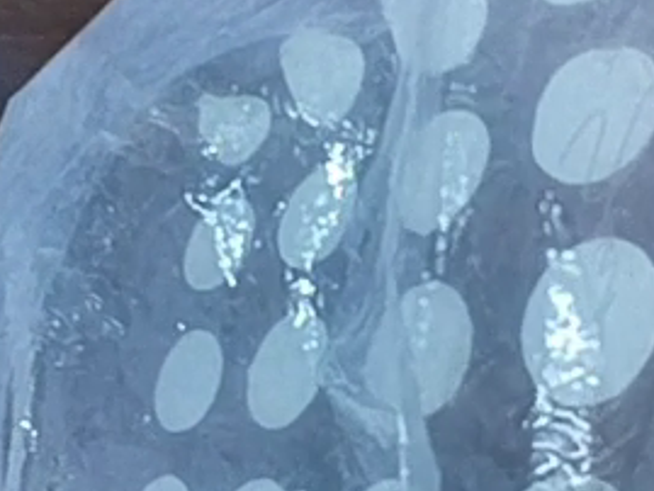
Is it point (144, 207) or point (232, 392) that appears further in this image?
point (144, 207)

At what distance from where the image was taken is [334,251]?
22.0 cm

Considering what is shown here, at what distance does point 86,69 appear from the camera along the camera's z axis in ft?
1.146

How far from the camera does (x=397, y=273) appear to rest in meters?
0.203

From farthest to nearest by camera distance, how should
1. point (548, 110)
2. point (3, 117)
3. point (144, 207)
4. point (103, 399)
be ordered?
point (3, 117) → point (144, 207) → point (103, 399) → point (548, 110)

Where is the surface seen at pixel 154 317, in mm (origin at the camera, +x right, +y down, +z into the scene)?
(-55, 22, 258)

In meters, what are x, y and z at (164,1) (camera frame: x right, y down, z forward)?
(-0.068, -0.101, 0.329)

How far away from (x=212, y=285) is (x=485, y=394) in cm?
10.1

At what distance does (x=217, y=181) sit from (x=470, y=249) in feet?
0.333

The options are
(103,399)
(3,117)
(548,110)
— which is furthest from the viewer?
(3,117)

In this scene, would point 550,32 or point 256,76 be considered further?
point 256,76

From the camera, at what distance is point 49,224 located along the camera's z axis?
0.323 metres

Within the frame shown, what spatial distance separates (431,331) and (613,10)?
0.092 meters

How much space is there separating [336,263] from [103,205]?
12.0 cm

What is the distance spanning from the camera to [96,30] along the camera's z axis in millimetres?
358

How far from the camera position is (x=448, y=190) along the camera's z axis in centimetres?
20.2

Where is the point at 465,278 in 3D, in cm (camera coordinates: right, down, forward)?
(3.2, 0.8, 19.0)

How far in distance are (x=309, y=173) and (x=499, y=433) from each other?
10.0 centimetres

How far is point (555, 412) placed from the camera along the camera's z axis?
0.163 meters

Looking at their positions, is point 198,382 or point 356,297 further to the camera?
point 198,382

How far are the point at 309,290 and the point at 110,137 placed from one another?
0.443ft

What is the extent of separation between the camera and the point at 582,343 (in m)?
0.165

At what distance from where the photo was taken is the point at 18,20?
432 mm
